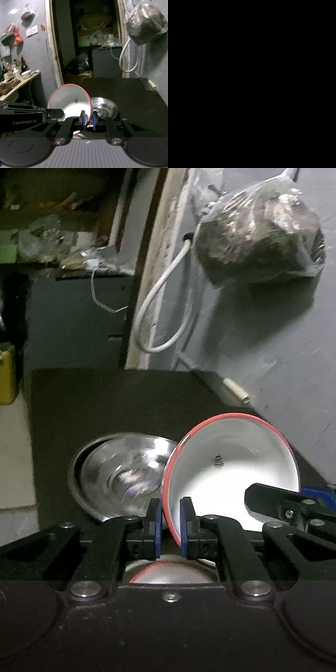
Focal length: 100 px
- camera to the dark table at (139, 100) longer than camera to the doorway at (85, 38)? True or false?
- False
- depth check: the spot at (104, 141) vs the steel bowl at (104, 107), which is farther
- The more distant is the steel bowl at (104, 107).
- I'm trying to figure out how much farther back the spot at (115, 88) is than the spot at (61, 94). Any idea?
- Around 36.3 cm deeper.
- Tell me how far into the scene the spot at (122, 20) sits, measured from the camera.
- I'd say 67.7 cm.
